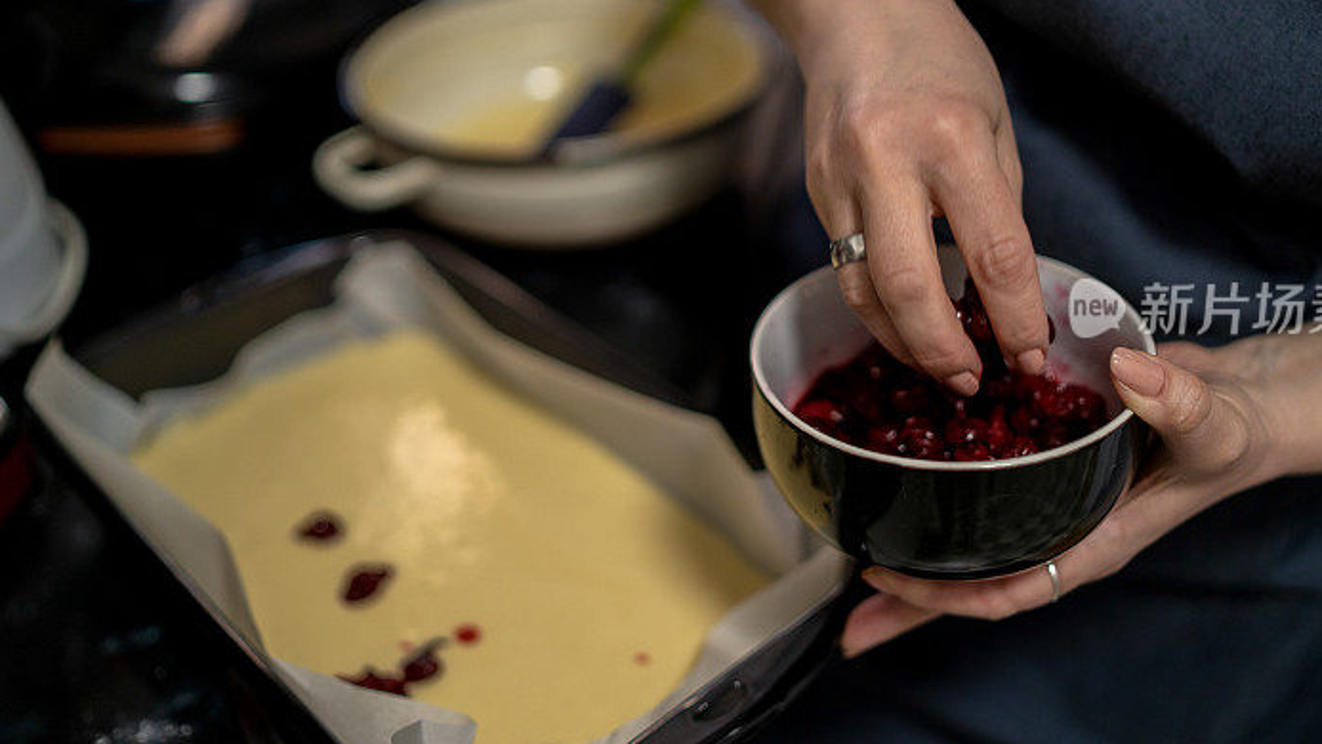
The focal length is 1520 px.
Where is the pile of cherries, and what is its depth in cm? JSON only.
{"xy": [947, 416], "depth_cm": 51.8}
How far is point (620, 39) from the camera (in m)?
0.923
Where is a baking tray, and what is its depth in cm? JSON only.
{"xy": [521, 317], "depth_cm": 71.3}
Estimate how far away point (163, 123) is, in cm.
78.5
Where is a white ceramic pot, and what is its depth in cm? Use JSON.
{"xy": [529, 86], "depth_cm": 92.3}
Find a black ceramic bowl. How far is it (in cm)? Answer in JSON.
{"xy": [929, 489], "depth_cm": 47.6}
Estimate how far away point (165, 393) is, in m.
0.712
